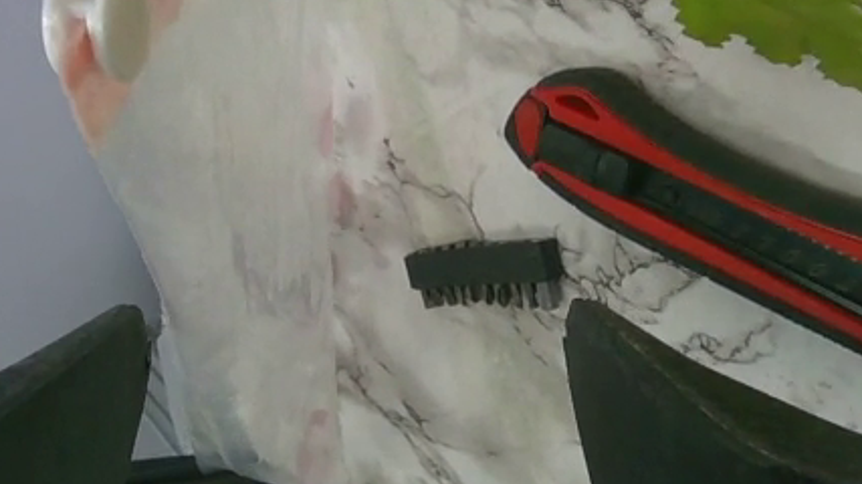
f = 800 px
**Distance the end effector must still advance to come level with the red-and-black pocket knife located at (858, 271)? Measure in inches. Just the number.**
1.0

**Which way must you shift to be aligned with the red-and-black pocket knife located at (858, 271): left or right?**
right

